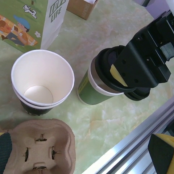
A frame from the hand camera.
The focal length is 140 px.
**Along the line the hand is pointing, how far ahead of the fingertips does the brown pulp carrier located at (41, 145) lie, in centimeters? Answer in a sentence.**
Along the gripper's pointing direction, the brown pulp carrier located at (41, 145) lies ahead of the fingertips by 10.4cm.

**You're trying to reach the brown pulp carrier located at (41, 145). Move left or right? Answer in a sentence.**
Relative to my fingers, the brown pulp carrier located at (41, 145) is on my left.

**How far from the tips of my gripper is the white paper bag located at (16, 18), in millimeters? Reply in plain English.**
Straight-line range from the fingertips to the white paper bag located at (16, 18): 268mm.

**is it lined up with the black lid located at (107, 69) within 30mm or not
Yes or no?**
no

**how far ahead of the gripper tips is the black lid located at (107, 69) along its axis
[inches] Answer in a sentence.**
Looking down the gripper's axis, the fingertips are behind the black lid located at (107, 69) by 5.6in.

